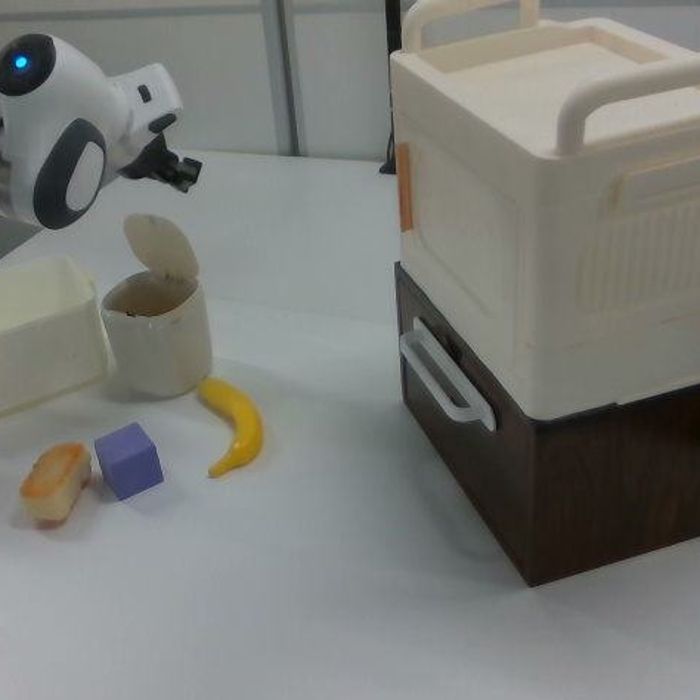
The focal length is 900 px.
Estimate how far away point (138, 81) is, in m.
0.976
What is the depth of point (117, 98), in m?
0.941
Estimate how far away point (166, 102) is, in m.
0.966
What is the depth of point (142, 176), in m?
1.051
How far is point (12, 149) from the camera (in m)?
0.869
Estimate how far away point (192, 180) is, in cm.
108.2
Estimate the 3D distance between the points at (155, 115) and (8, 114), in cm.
16.8
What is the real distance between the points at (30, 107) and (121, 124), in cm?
12.3
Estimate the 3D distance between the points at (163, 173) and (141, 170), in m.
0.059
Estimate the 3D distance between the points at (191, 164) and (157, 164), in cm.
5.1
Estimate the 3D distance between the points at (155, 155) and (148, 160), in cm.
1.2
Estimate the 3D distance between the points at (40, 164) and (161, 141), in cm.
20.8
